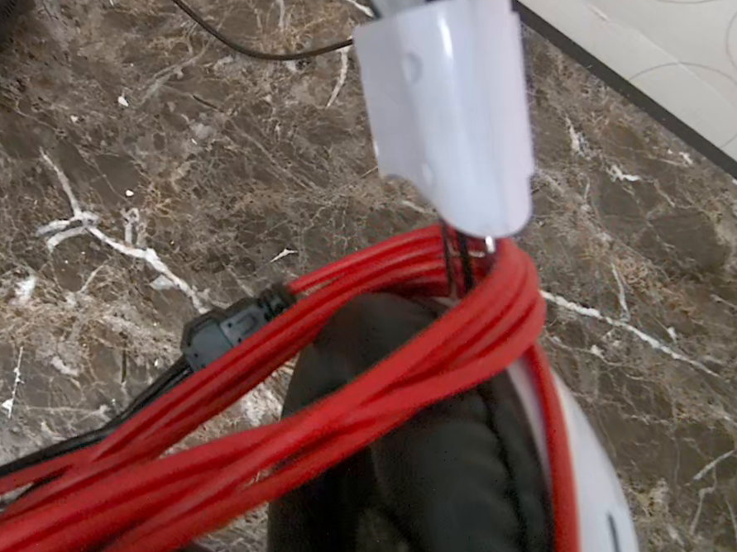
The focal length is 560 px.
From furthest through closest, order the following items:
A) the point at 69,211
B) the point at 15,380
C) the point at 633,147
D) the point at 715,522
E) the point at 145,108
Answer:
the point at 633,147 → the point at 715,522 → the point at 145,108 → the point at 69,211 → the point at 15,380

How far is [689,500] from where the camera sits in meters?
0.44

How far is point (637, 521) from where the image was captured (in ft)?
1.38

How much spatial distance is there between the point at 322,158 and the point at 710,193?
334 mm

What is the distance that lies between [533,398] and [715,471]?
427 millimetres

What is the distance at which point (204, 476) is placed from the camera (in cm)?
8.8

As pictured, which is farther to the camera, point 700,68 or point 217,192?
point 700,68

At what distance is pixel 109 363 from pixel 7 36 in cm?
18.3

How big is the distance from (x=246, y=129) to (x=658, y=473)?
0.36 metres

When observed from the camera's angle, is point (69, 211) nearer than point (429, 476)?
No

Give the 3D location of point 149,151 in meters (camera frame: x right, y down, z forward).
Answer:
(-0.137, -0.072, 0.324)

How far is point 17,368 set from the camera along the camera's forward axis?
0.28 meters

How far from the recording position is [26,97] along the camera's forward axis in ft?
0.98

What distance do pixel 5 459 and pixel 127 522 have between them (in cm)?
24.5

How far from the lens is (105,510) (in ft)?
0.29

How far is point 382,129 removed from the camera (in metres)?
0.10

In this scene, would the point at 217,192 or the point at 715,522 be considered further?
the point at 715,522

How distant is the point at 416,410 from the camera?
0.09 metres

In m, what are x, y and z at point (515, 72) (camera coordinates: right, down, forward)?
(0.021, -0.029, 0.087)

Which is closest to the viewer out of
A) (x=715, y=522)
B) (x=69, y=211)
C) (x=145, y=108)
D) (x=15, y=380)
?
(x=15, y=380)

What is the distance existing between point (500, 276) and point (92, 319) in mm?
267

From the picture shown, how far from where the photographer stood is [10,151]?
0.955 feet

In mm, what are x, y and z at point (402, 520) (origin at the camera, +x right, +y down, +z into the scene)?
(4, 36, 93)
